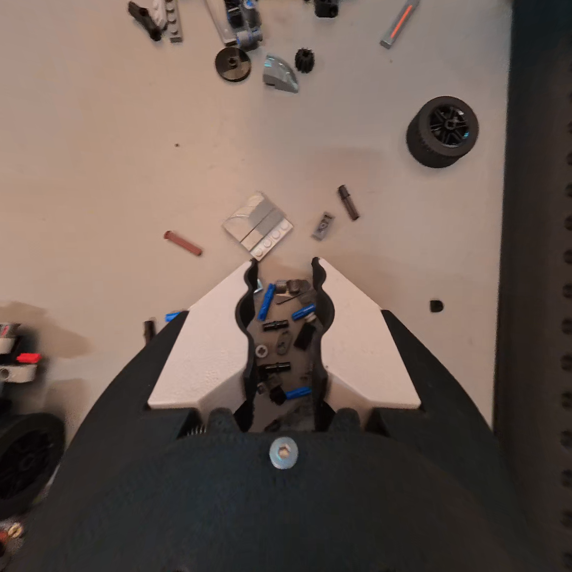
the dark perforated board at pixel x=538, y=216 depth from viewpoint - 15 cm.
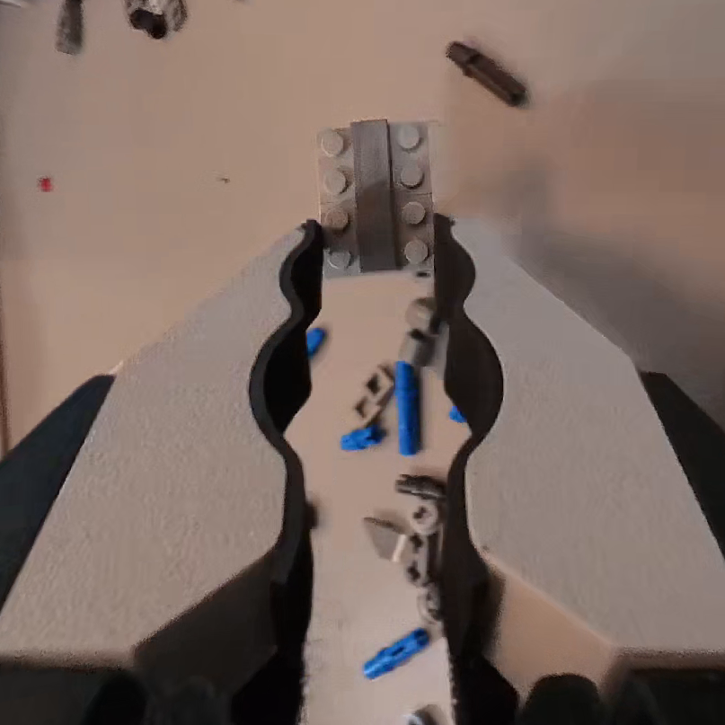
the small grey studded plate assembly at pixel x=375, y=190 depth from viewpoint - 15 cm.
